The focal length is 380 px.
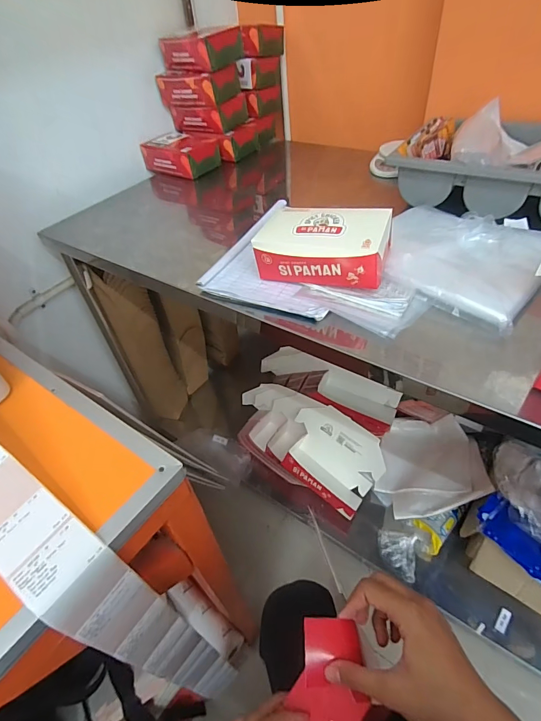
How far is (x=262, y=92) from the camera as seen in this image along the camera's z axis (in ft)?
3.353

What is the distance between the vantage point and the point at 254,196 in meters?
1.185

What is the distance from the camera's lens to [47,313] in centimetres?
94.8

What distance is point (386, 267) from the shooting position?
0.563 metres

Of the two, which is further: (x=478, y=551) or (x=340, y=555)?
(x=340, y=555)

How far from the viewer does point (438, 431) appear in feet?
3.739

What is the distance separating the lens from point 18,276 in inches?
33.92

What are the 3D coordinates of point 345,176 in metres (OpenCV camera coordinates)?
(0.191, -0.466, 0.963)

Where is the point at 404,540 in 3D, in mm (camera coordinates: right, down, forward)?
(355, 480, 1010)

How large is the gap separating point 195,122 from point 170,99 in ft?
0.252

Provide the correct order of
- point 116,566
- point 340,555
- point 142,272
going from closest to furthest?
point 116,566 < point 142,272 < point 340,555

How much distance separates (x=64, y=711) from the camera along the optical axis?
2.283 ft

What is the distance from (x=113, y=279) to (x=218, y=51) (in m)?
0.565

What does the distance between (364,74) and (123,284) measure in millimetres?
858

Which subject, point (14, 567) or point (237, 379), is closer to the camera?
point (14, 567)

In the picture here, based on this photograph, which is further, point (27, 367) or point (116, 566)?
point (27, 367)

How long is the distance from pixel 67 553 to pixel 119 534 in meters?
0.040

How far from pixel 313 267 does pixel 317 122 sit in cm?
86.1

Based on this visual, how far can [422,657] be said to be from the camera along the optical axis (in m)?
0.298

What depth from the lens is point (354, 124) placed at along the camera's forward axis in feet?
3.615

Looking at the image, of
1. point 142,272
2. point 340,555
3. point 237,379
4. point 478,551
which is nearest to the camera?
point 142,272

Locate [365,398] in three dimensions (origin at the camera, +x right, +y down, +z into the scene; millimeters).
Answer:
(296, 119, 1183)

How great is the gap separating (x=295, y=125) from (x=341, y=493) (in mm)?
1127
